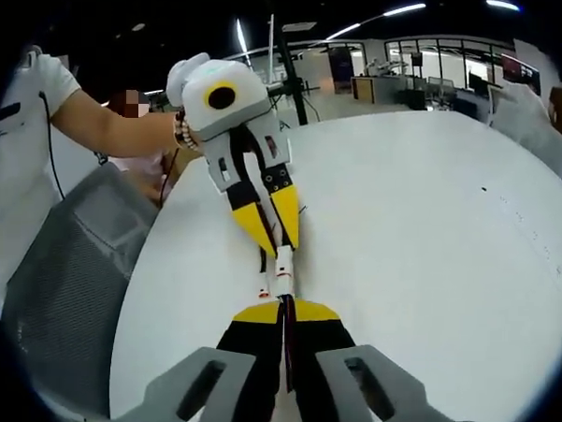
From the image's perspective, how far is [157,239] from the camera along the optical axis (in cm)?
28.8

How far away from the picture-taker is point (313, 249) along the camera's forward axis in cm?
20.5

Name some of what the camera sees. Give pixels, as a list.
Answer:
- chair (66, 276)

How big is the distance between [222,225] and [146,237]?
18.4 cm

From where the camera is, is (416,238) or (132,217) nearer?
(416,238)

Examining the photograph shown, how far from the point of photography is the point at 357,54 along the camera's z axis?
4045mm

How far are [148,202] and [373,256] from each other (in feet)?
1.349

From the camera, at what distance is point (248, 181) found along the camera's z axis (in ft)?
0.542

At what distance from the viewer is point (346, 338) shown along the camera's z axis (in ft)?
0.213

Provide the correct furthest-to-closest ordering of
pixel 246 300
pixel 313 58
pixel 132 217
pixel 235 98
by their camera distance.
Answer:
pixel 313 58 → pixel 132 217 → pixel 246 300 → pixel 235 98

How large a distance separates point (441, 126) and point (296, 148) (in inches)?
18.90

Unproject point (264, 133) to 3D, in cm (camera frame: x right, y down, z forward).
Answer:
(-1.5, -7.0, 16.8)

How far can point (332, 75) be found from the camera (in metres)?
4.625

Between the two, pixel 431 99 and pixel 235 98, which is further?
pixel 431 99

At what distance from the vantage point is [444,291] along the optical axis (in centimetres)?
12.2

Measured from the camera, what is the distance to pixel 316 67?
458.5cm

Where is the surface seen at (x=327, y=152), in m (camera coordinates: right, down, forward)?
(0.096, -0.120, 0.387)

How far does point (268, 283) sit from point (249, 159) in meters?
0.323
